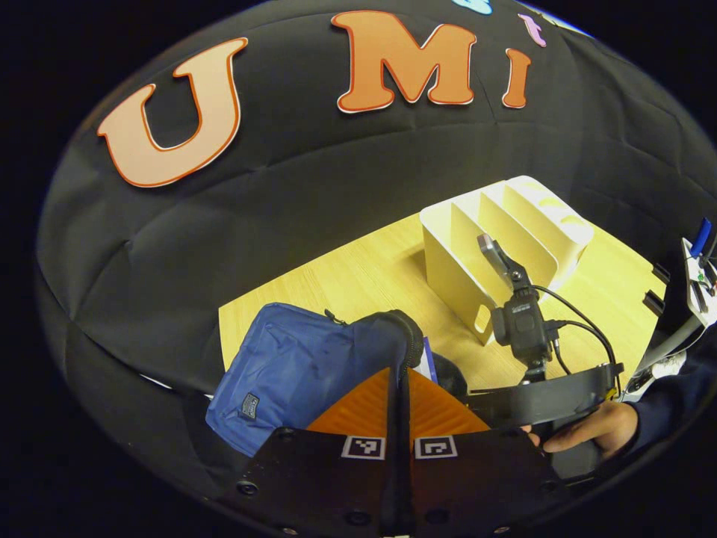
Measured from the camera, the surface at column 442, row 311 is 46.2 centimeters away.
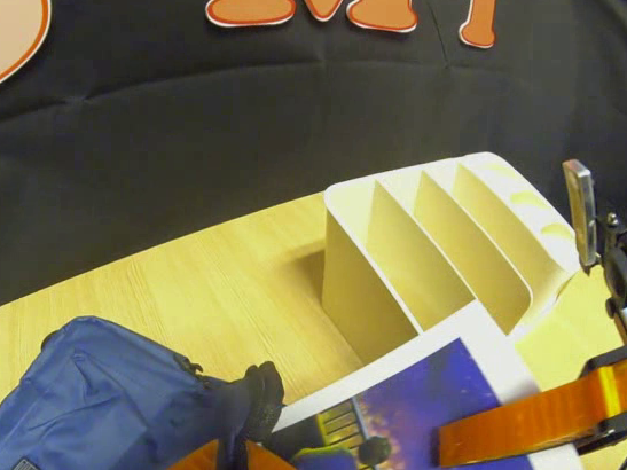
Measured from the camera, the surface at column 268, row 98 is 52.5 centimeters away.
